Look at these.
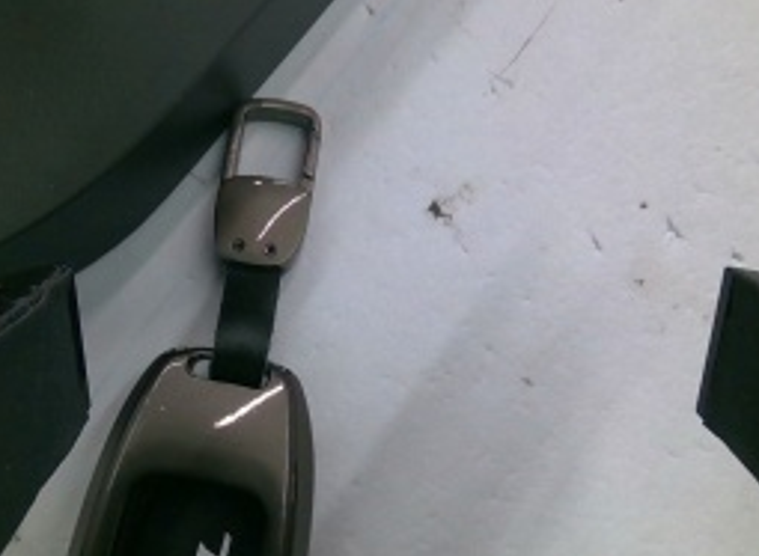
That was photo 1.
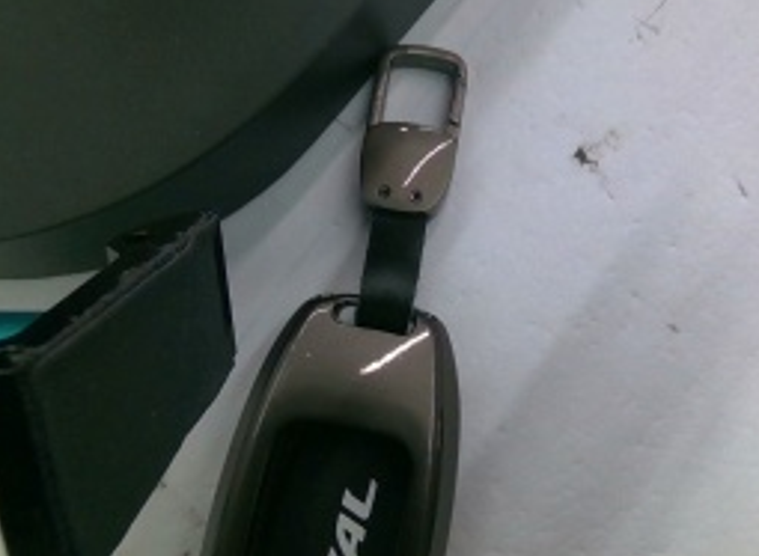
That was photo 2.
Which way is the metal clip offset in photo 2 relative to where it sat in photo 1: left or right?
right

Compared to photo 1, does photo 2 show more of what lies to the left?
yes

